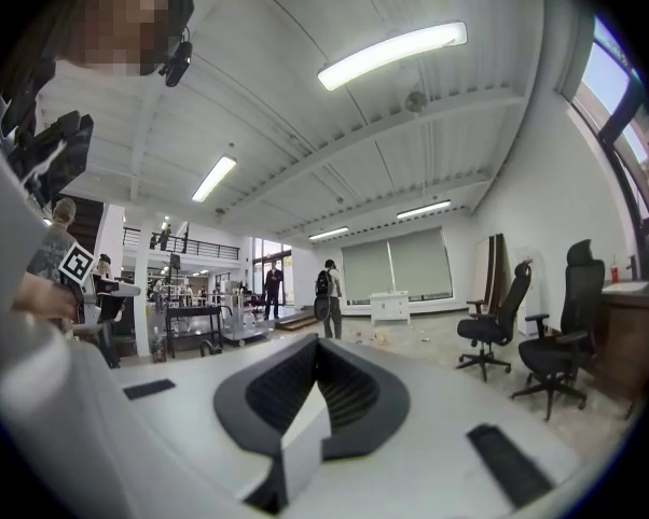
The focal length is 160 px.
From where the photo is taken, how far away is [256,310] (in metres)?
5.489

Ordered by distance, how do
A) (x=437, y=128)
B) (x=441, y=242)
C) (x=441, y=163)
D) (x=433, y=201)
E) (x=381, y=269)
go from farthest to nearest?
1. (x=381, y=269)
2. (x=441, y=242)
3. (x=433, y=201)
4. (x=441, y=163)
5. (x=437, y=128)

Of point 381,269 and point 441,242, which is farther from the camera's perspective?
point 381,269

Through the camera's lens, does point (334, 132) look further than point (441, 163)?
No

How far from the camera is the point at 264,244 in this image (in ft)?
20.012

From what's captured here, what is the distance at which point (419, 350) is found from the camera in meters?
2.244

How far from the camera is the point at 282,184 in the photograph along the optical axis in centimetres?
229.4

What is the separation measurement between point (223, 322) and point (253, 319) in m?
0.709

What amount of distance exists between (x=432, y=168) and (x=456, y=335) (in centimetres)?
306.7

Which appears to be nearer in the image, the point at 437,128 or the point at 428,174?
the point at 437,128

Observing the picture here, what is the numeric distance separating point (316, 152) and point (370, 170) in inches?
39.25

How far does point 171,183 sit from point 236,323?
3.092 m

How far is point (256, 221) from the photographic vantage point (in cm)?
402.2

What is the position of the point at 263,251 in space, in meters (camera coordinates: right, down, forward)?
(-2.327, -0.302, 5.929)

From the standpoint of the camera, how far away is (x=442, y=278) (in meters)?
4.363

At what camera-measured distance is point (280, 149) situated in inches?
71.66

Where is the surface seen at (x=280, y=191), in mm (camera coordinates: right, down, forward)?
(-814, -1288, 2828)

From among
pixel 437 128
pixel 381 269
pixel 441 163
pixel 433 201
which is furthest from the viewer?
pixel 381 269

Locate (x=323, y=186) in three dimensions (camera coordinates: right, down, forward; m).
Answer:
(-0.002, -1.334, 2.807)

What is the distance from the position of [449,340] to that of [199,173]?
16.452 ft

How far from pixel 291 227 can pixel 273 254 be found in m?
1.704

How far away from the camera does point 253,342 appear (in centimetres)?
320.6

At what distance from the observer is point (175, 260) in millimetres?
3158
